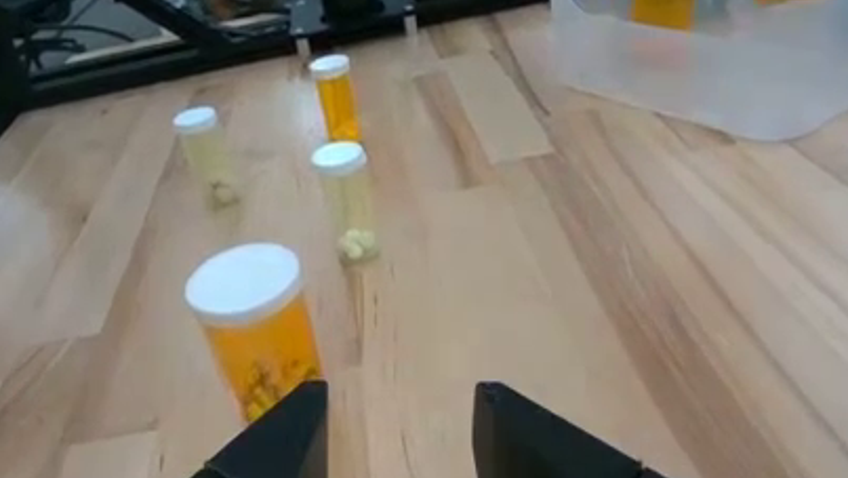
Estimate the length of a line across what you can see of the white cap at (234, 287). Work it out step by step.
True size ≈ 4.3 cm
Endpoints: (189, 306), (297, 263)
Size in pixels = √((297 − 189)² + (306 − 263)²) = 116 px
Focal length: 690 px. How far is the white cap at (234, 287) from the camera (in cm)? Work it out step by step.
Distance = focal length × true size / size in pixels = 690 × 4.3 / 116 = 25.6 cm
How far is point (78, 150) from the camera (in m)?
0.586
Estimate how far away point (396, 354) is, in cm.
30.9
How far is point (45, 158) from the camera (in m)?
0.588
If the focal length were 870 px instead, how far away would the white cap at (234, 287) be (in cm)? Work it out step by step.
Distance = focal length × true size / size in pixels = 870 × 4.3 / 116 = 32.2 cm
